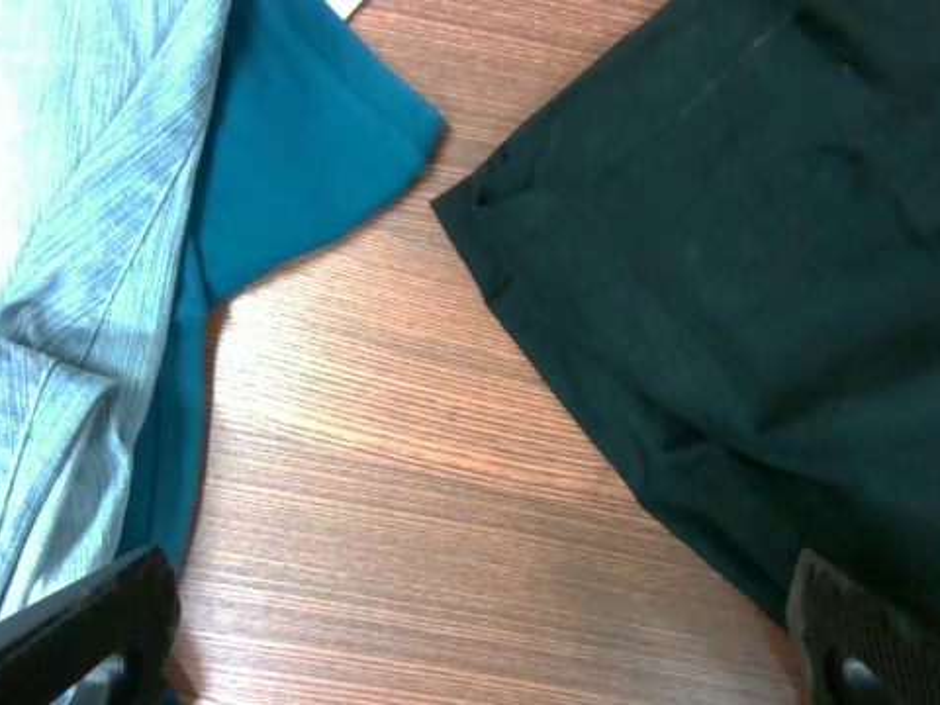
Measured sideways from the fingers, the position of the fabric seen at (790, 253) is 6 inches to the right.
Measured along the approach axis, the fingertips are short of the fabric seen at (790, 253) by 9 inches.
